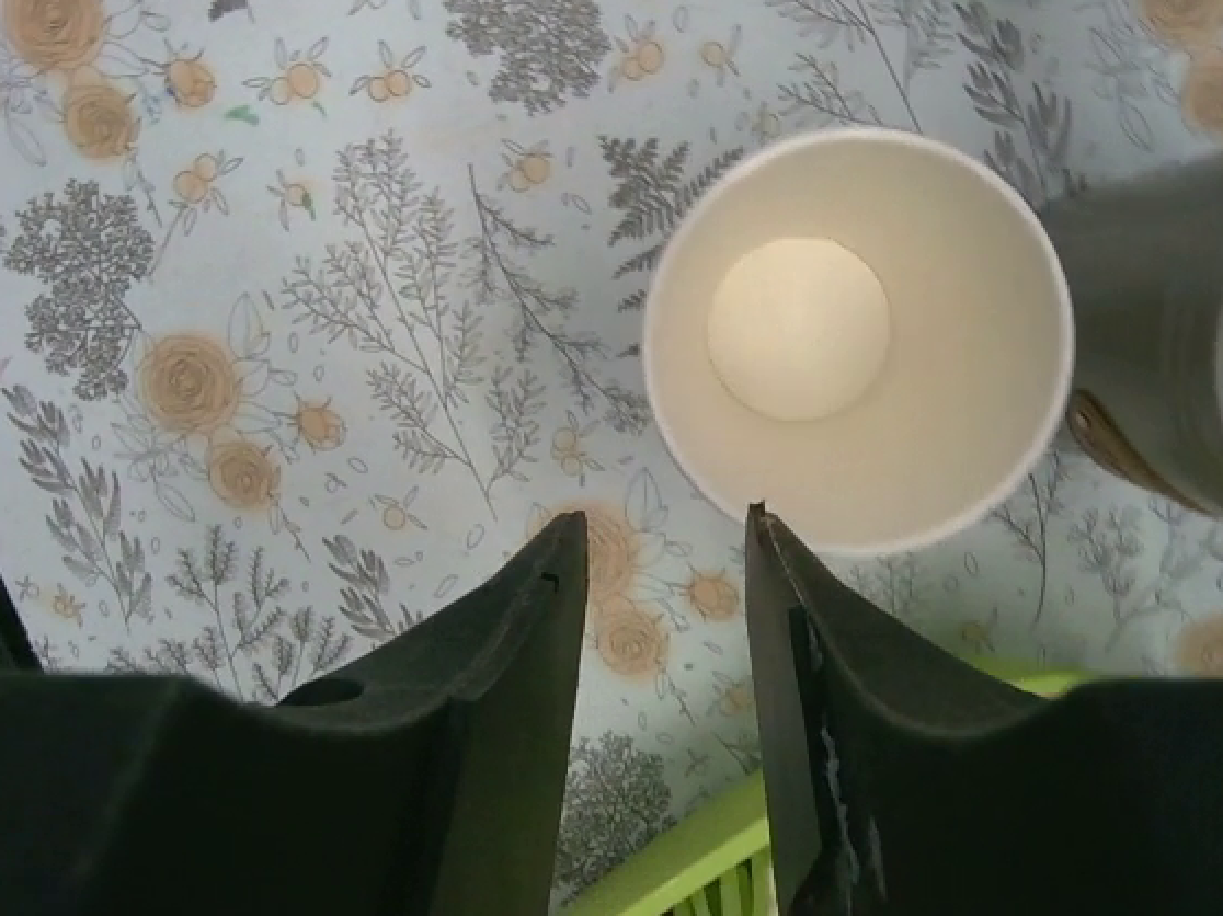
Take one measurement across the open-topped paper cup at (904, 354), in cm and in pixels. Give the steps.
Actual size: about 8.9 cm
Endpoints: (661, 265), (1062, 413)
Size in pixels = sqrt((1062 - 661)^2 + (413 - 265)^2) = 427 px
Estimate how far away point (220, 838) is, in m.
0.039
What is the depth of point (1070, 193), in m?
0.323
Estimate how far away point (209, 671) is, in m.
0.361
